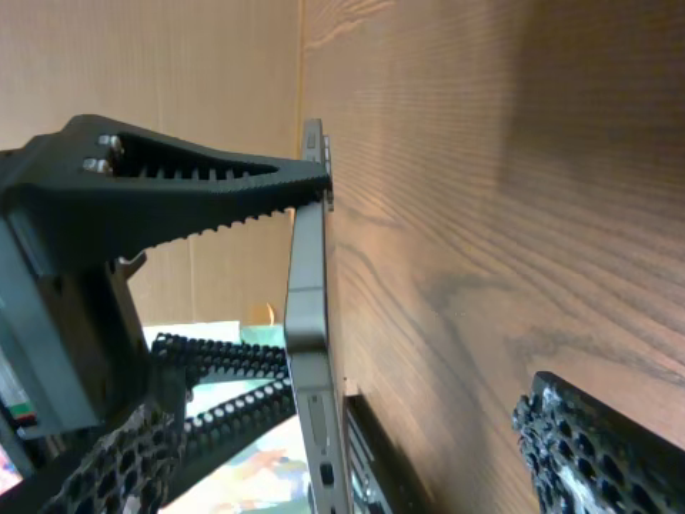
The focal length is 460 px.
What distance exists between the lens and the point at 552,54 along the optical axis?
0.216m

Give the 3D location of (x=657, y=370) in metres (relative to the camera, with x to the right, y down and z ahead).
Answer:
(0.116, 0.042, 0.172)

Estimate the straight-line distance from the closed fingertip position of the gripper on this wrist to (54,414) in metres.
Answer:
0.070

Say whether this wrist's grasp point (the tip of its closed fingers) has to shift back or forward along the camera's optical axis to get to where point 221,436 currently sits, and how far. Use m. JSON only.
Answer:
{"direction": "forward", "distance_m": 0.061}

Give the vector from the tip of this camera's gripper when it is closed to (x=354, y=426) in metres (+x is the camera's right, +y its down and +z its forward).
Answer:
(0.015, 0.136, 0.372)

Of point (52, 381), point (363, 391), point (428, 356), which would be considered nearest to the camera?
point (52, 381)

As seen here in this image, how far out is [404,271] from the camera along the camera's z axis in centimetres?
38.4

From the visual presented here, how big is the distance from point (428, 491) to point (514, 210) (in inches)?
9.27

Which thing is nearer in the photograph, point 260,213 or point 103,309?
point 260,213

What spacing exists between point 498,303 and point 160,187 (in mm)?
207

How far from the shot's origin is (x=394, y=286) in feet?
1.329

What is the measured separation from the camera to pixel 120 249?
107mm

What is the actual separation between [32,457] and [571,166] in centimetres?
22.4

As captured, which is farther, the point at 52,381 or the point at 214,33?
the point at 214,33

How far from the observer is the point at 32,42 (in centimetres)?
60.9

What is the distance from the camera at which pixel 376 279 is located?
45.1cm

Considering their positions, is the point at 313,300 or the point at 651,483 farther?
the point at 313,300

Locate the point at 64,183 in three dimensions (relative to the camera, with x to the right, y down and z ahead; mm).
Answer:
(-62, -16, 100)

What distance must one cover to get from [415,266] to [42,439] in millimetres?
284

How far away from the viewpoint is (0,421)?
109 millimetres

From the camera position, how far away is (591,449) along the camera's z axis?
0.072 meters

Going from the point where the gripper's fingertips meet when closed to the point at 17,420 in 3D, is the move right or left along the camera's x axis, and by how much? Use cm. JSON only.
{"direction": "left", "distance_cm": 7.7}

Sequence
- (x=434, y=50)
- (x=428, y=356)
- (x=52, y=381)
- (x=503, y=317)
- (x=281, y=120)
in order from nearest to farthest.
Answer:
(x=52, y=381) → (x=503, y=317) → (x=434, y=50) → (x=428, y=356) → (x=281, y=120)

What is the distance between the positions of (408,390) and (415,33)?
28.2cm

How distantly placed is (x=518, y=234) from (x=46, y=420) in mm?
218

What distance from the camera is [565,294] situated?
214 millimetres

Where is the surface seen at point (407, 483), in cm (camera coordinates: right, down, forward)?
(5.5, 19.3, 39.6)
